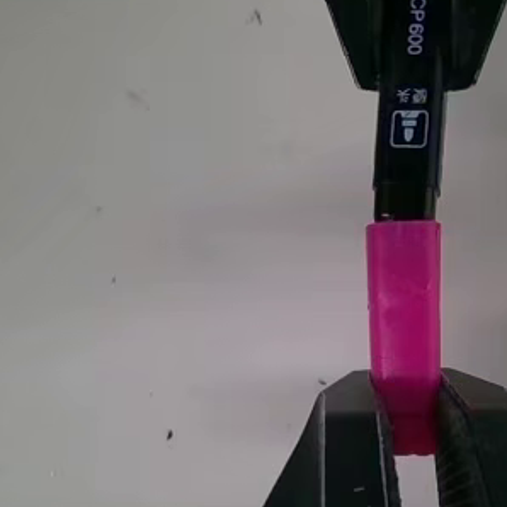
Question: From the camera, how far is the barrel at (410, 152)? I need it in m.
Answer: 0.096 metres

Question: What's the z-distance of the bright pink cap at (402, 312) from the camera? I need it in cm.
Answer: 9.4 centimetres

